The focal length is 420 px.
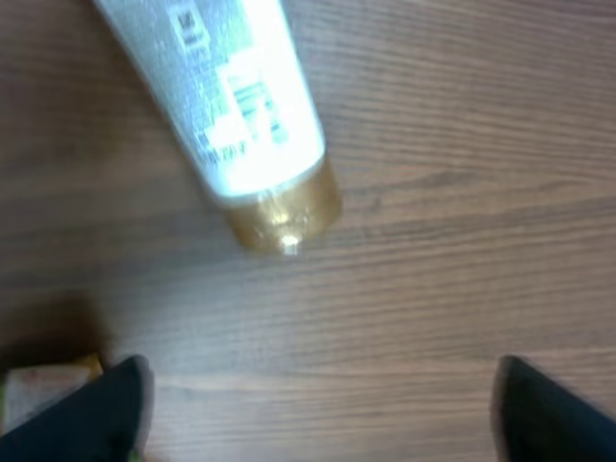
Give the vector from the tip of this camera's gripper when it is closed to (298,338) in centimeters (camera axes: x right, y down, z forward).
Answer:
(-0.6, 2.5, 13.5)

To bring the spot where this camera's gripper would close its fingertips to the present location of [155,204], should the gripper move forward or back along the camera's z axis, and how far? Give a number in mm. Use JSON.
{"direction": "forward", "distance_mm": 91}

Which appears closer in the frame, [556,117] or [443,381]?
[556,117]

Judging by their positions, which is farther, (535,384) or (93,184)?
(93,184)

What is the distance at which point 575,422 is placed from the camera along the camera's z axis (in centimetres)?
6.5

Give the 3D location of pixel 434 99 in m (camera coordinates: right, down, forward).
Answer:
(0.061, -0.064, 0.201)

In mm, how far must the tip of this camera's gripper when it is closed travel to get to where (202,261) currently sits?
119

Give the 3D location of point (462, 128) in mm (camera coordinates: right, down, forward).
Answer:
(78, -52, 210)

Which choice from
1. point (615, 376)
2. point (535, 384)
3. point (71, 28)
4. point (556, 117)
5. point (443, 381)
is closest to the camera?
point (535, 384)

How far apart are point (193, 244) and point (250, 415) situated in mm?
111

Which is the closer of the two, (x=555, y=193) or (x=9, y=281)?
(x=9, y=281)

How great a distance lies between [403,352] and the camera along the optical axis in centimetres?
25.3

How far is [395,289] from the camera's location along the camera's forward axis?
0.23 m

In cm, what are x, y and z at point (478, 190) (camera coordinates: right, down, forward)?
(9.3, -2.2, 22.5)

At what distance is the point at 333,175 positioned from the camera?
0.20 metres

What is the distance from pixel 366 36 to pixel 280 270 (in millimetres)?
117

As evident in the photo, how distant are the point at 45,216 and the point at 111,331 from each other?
6.3cm

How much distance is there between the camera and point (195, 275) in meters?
0.20

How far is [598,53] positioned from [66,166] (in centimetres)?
26.3

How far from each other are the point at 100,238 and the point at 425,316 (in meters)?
0.18

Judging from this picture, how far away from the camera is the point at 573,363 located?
0.974 feet

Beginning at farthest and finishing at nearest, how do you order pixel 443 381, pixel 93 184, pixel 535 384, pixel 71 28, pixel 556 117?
1. pixel 443 381
2. pixel 556 117
3. pixel 93 184
4. pixel 71 28
5. pixel 535 384

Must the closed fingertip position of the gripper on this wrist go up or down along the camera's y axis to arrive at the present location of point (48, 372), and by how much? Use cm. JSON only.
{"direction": "down", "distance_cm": 2.7}

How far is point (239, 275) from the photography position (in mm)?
208

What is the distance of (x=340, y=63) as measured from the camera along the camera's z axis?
18.4 centimetres

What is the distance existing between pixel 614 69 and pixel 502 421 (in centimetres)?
22.5

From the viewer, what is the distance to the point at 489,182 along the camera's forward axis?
22.5 centimetres
